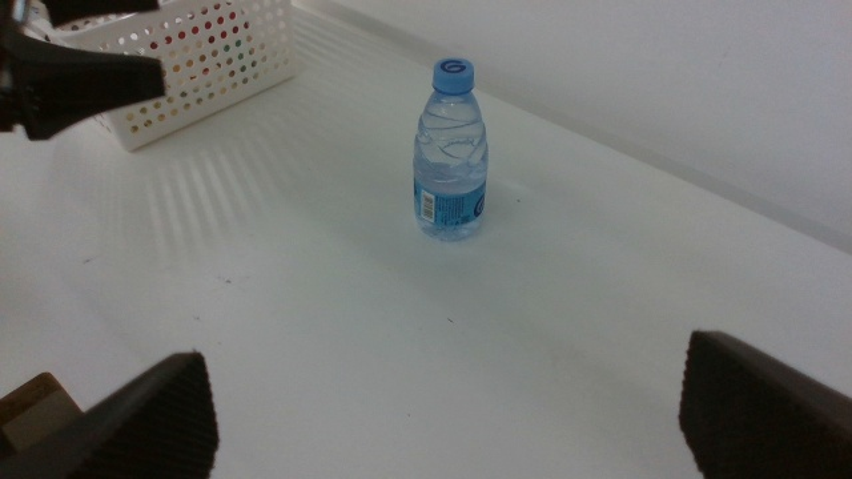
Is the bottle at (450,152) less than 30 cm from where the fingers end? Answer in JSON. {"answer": false}
